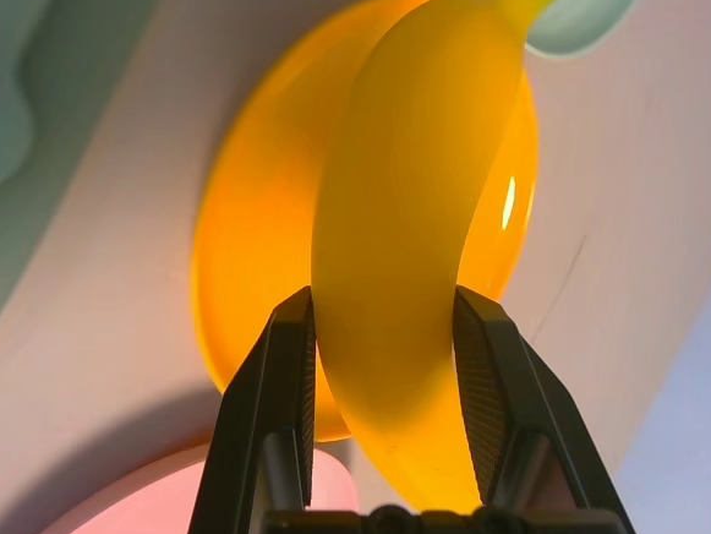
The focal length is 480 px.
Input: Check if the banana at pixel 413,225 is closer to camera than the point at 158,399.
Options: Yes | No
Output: Yes
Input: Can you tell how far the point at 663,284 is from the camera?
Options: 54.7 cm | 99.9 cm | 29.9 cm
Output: 54.7 cm
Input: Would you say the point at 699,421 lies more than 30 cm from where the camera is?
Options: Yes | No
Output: Yes
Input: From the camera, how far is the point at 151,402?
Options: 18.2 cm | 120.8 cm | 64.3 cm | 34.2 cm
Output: 18.2 cm
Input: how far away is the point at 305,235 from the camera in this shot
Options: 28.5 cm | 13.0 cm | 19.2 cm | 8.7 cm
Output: 19.2 cm
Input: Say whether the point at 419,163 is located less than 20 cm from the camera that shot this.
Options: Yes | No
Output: Yes
